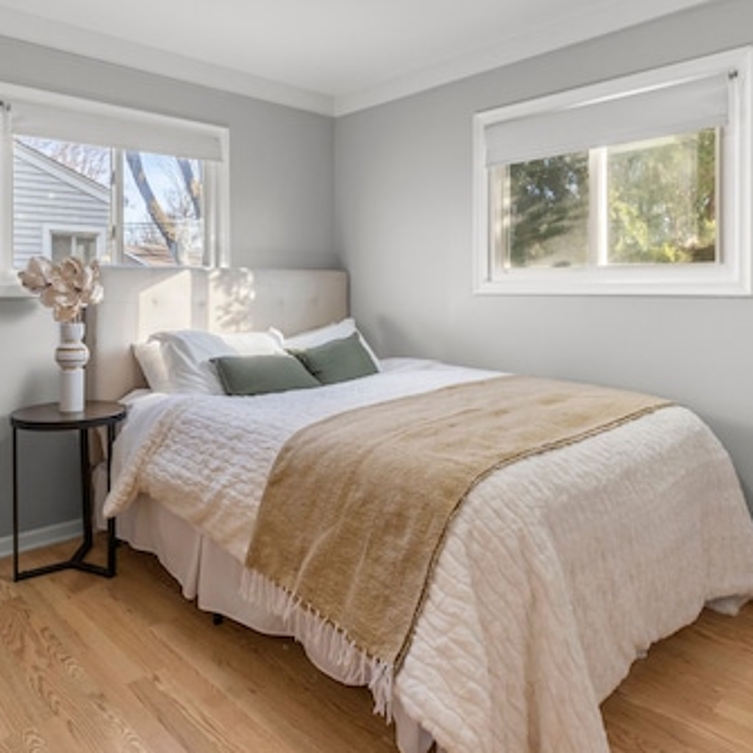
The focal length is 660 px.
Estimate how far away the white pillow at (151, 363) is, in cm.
306.4
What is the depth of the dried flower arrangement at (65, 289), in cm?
276.0
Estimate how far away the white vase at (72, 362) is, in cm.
277.3
